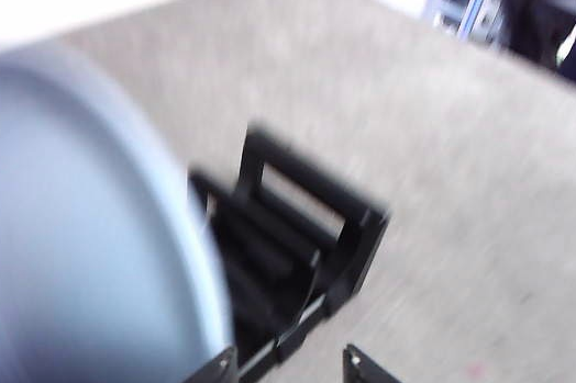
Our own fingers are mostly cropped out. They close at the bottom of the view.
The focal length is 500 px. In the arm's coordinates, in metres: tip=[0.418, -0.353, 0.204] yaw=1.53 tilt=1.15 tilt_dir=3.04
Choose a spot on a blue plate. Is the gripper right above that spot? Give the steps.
Blue plate: pixel (53, 250)
Going straight down, the gripper lands: below the picture
Gap right in the picture ≈ -0.097 m
Gap up in the picture ≈ 0.088 m
Picture right, in the arm's axes = (cos(yaw), sin(yaw)) = (cos(1.53), sin(1.53)) = (0.041, 0.999)
Picture up, in the arm's axes = (-sin(yaw), cos(yaw)) = (-0.999, 0.041)
Move = gap right × picture right + gap up × picture up = -0.097 × (0.041, 0.999) + 0.088 × (-0.999, 0.041) = (-0.092, -0.093) m
New position = tip + move = (0.418, -0.353) + (-0.092, -0.093) = (0.326, -0.446) m
Distance to move = √((-0.092)² + (-0.093)²) = 0.131 m
Lined up (within 0.02 m)? 0.131 ≥ 0.02, so no
